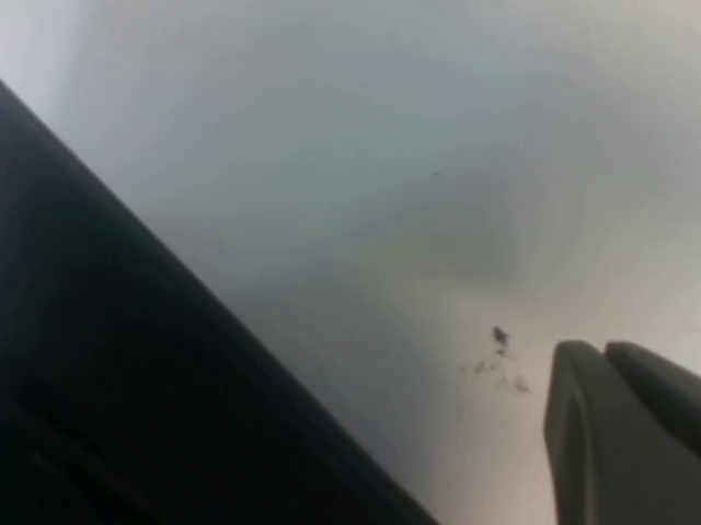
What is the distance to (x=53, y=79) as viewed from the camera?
0.204 m

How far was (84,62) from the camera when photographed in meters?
0.200

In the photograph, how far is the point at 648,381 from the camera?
0.305ft
